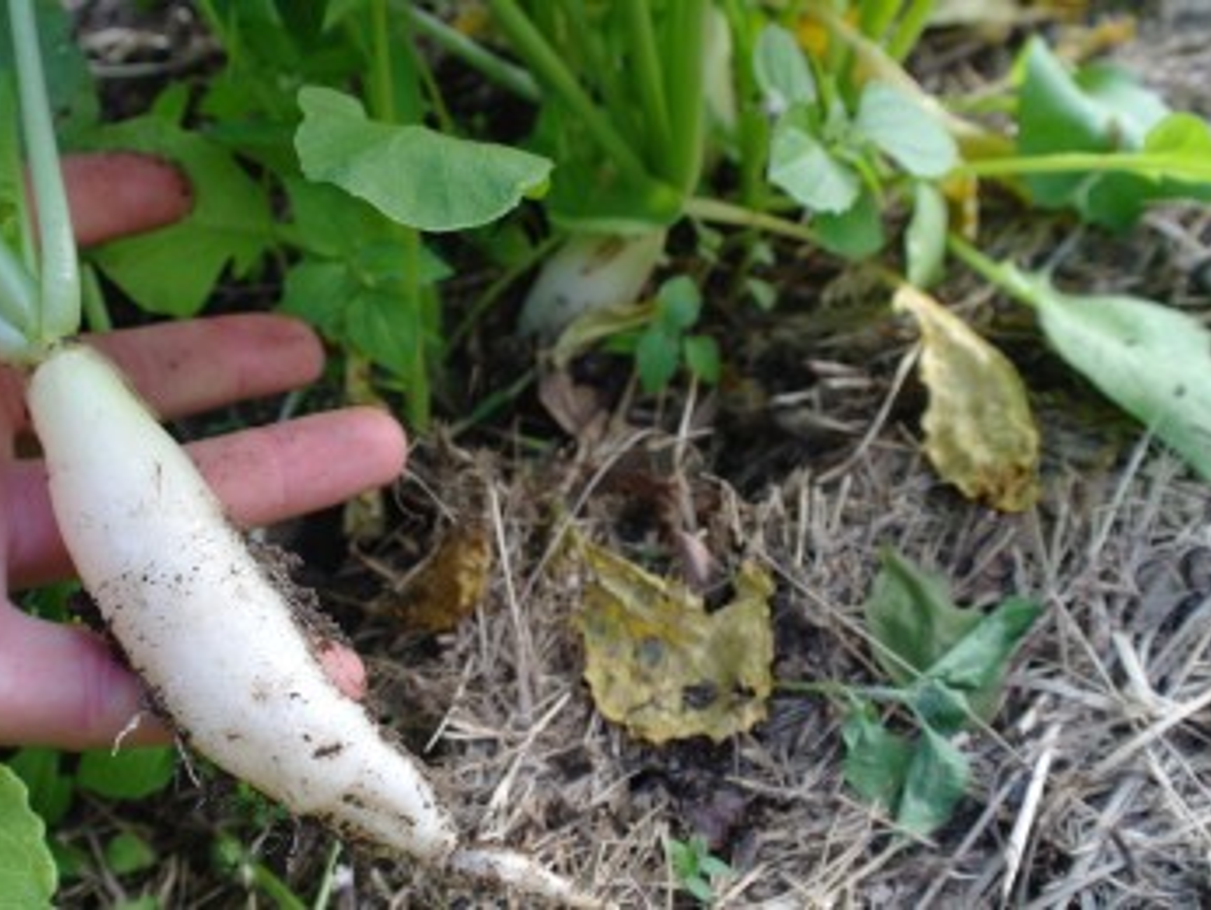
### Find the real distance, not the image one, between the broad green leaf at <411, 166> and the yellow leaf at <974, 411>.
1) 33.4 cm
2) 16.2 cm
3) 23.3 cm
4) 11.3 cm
2

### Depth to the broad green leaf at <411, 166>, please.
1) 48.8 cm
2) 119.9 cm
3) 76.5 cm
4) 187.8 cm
1

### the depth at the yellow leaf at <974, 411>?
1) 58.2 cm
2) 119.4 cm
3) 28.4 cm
1

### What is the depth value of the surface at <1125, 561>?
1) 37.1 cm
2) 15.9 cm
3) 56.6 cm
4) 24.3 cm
3

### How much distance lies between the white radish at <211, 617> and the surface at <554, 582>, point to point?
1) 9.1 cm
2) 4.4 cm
1

